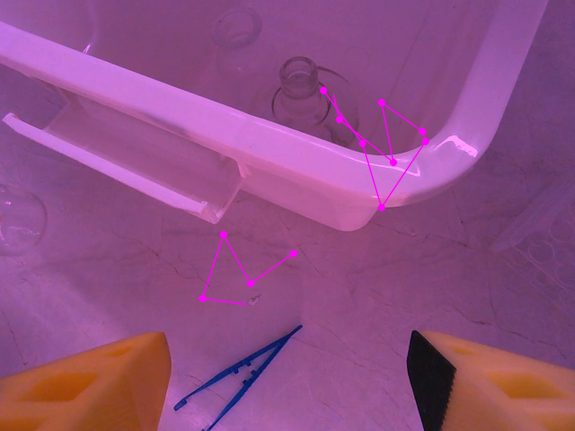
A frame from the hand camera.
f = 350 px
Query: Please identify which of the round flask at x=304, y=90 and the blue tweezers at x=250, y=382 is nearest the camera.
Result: the round flask
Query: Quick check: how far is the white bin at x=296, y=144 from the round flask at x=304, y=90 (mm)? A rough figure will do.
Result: 116 mm
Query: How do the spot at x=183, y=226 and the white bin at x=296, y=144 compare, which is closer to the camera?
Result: the white bin at x=296, y=144
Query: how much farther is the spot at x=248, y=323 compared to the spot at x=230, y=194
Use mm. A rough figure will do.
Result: 128 mm
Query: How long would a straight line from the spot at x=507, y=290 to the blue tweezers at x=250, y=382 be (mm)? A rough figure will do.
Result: 190 mm
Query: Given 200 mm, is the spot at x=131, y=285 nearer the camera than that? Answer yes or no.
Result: no
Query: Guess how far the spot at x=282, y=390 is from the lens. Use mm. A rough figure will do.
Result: 246 mm
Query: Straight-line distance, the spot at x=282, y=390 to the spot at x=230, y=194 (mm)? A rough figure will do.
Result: 173 mm
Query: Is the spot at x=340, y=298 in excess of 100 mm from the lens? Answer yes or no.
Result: yes
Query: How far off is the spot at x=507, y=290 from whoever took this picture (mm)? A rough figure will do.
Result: 243 mm
